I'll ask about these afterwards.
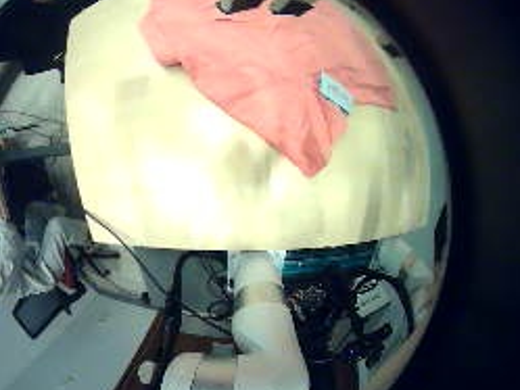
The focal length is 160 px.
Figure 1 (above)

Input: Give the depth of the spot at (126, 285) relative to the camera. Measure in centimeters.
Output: About 102.4 cm.
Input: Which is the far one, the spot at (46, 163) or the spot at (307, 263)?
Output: The spot at (46, 163).
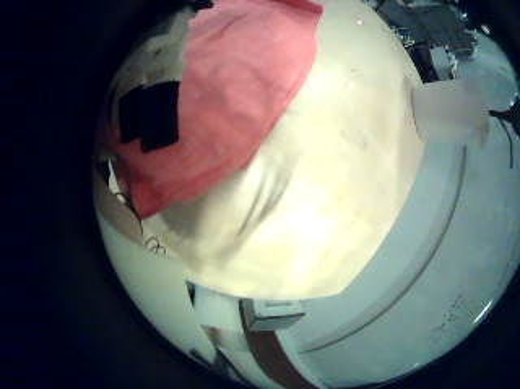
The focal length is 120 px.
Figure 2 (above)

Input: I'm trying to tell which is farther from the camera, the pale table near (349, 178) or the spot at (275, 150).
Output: The pale table near (349, 178).
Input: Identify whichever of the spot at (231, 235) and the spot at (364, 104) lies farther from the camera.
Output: The spot at (364, 104).
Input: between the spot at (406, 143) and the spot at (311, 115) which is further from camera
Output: The spot at (406, 143).
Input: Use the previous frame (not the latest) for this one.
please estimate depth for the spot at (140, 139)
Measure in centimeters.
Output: About 22.7 cm.
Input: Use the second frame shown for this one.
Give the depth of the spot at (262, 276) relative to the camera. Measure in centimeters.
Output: About 15.2 cm.
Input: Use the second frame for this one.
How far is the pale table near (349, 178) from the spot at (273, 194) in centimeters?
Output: About 11.4 cm.
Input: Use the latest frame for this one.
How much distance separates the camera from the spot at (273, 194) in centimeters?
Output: About 13.7 cm.
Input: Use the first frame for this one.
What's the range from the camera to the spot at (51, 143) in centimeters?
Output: About 53.4 cm.
